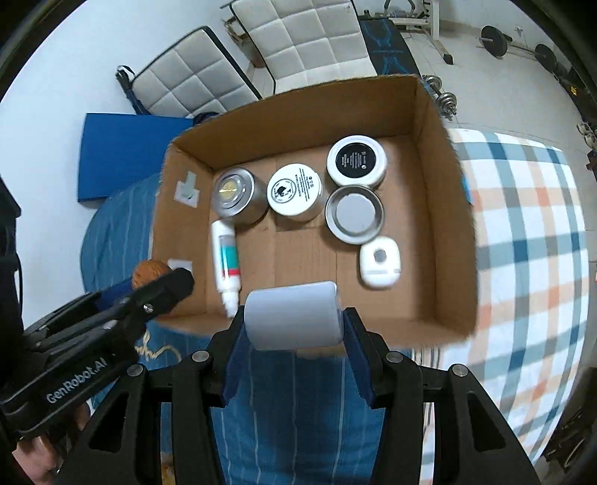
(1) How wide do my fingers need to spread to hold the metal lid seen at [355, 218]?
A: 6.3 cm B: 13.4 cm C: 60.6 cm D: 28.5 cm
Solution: A
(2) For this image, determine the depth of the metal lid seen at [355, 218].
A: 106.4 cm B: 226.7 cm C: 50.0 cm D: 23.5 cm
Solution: D
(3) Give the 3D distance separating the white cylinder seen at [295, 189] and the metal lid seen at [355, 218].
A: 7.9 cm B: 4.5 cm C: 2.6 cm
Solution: A
